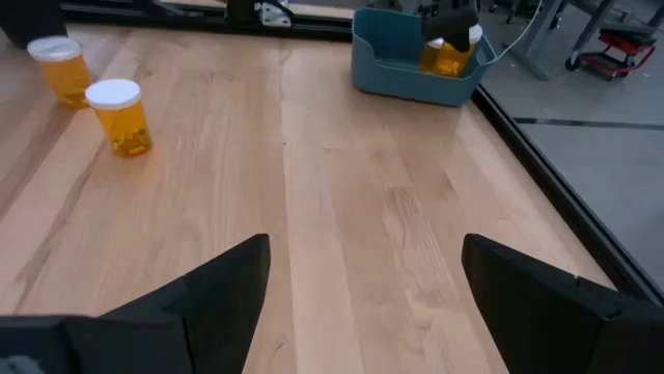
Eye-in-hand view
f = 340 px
Question: What depth would a depth sensor at the camera report for the round white cap @ (114, 94) (mm)? Return JSON.
Answer: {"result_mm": 306}

Question: What two moves in the plane at right angles to the fingers would put the TCP in line with the round white cap @ (114, 94) (mm)? Return JSON. Positive means right and down.
Answer: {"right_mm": -213, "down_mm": -29}

